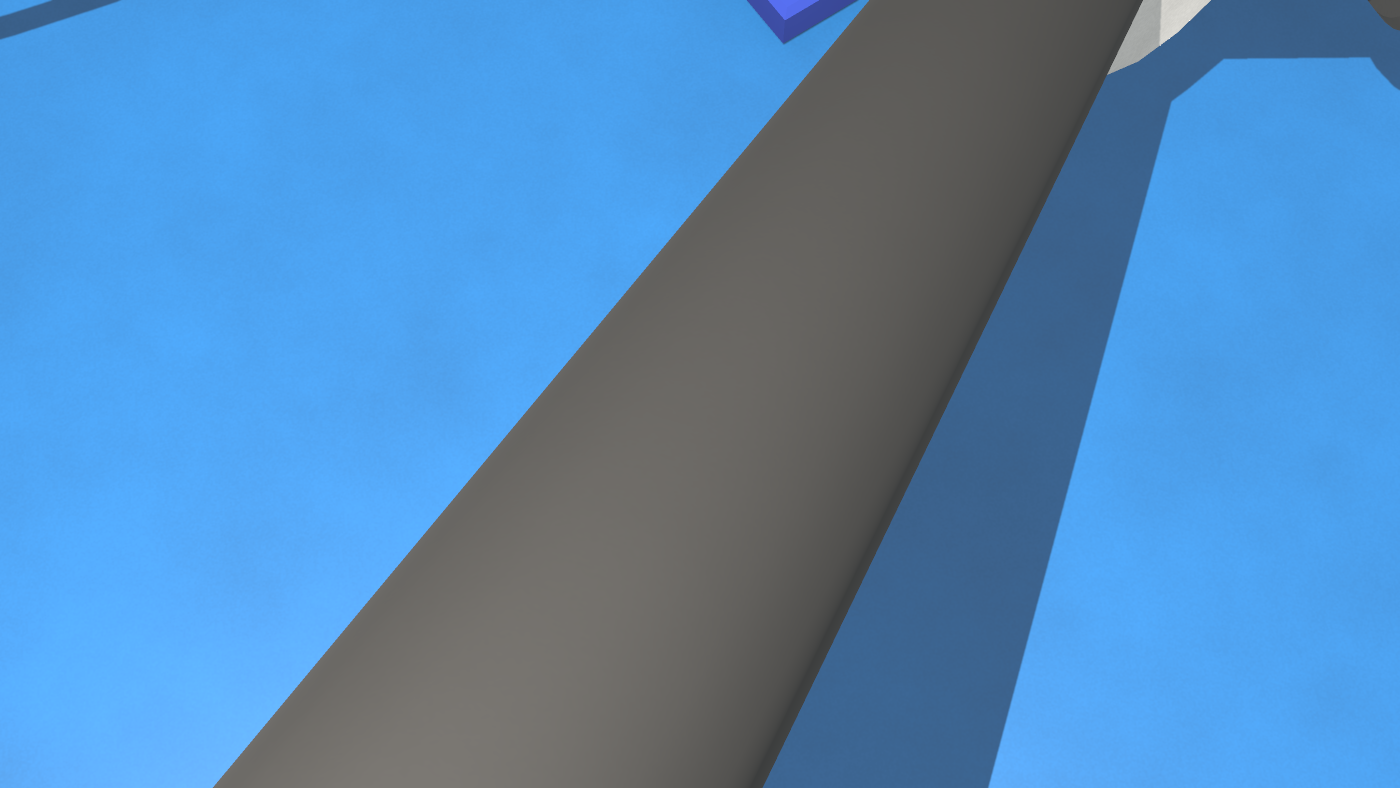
Need the farther of the surface at x=951, y=487 and the surface at x=481, y=682 from the camera.
[1] the surface at x=951, y=487
[2] the surface at x=481, y=682

[1] the surface at x=951, y=487

Need the farther of the surface at x=1154, y=63 and the surface at x=1127, y=48 from the camera.
[1] the surface at x=1127, y=48
[2] the surface at x=1154, y=63

[2] the surface at x=1154, y=63

Need the farther of the surface at x=490, y=443 and the surface at x=285, y=750 from the camera.
[1] the surface at x=285, y=750
[2] the surface at x=490, y=443

[2] the surface at x=490, y=443

What's the as-the-crow-flies distance from the surface at x=1154, y=63 to the surface at x=1127, y=48?
[1] 6.7 cm
[2] 2.6 cm
[3] 4.2 cm
[4] 10.8 cm

[4] 10.8 cm

Please determine how far apart the surface at x=951, y=487 and the surface at x=490, y=443 are.
[1] 24.7 cm
[2] 11.4 cm

[2] 11.4 cm

Estimate depth: the surface at x=1289, y=714.
[1] 24.8 cm
[2] 49.2 cm

[2] 49.2 cm

